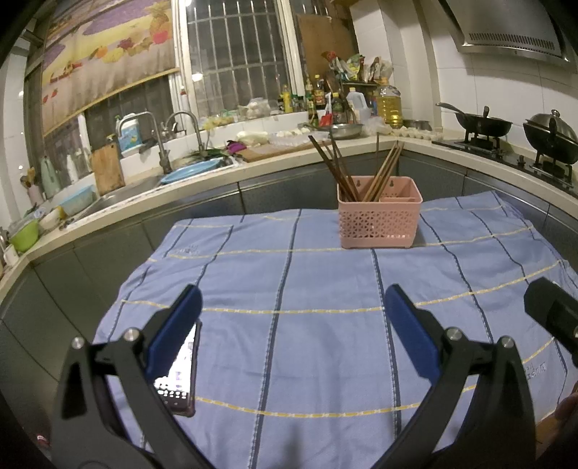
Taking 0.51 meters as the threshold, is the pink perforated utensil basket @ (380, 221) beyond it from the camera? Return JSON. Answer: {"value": false}
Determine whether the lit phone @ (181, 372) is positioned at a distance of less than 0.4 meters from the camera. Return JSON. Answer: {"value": true}
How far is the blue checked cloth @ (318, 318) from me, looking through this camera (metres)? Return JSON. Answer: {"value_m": 0.308}
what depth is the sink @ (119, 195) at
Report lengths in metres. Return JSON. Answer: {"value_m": 0.841}
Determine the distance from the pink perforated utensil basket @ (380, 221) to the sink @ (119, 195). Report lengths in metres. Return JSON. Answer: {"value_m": 1.114}
